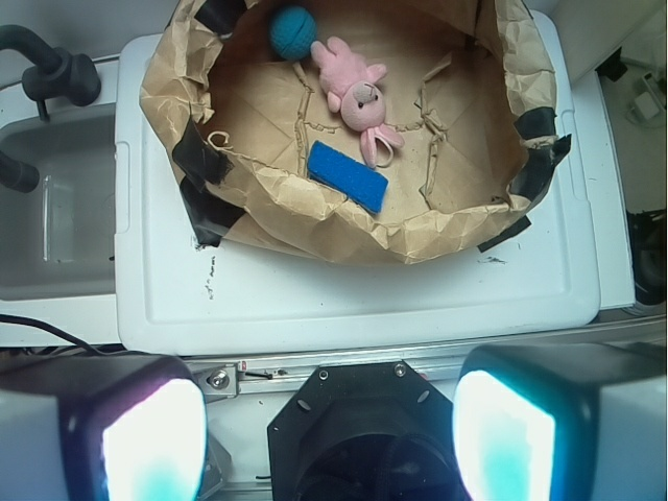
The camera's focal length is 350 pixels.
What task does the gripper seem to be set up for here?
Picking up or placing small objects

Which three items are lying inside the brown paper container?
A ball, a pink plush bunny and a blue sponge

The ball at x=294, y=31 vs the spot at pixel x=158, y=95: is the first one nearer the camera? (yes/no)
no

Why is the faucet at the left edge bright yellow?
The faucet is not bright yellow; it is dark grey.

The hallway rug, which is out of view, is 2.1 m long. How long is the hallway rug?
2.1 m

